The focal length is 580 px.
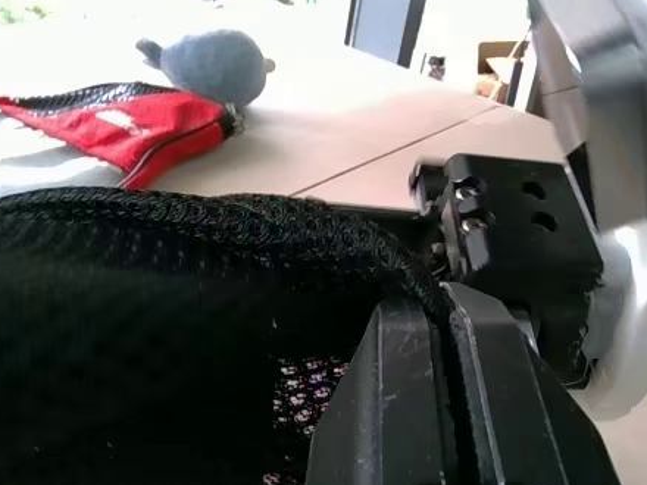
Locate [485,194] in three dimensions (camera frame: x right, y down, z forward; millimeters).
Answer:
(35, -10, 123)

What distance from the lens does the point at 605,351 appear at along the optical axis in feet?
0.39

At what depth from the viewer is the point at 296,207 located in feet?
0.35

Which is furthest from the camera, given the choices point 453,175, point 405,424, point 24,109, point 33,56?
point 33,56

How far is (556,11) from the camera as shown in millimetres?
100

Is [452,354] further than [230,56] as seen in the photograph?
No

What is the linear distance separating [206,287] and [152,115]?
1.040ft

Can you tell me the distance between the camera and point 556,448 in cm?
5.9

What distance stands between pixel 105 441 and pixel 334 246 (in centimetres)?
5.1

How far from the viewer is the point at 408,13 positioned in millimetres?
946

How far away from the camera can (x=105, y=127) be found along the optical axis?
1.215ft

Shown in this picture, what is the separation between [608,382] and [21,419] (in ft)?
0.36

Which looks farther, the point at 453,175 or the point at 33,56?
the point at 33,56

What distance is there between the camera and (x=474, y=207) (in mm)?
121

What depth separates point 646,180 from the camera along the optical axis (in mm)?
102

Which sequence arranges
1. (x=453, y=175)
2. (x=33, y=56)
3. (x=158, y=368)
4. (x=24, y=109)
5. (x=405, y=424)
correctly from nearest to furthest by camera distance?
1. (x=405, y=424)
2. (x=158, y=368)
3. (x=453, y=175)
4. (x=24, y=109)
5. (x=33, y=56)

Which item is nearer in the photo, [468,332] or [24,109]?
[468,332]

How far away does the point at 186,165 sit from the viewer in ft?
1.30

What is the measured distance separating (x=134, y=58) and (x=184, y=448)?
1.587ft

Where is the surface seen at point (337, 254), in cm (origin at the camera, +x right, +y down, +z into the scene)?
(0.2, 0.2, 9.7)

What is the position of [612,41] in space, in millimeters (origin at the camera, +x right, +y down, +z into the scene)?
(45, -32, 89)

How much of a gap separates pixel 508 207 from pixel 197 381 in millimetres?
70

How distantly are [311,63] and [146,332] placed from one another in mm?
572
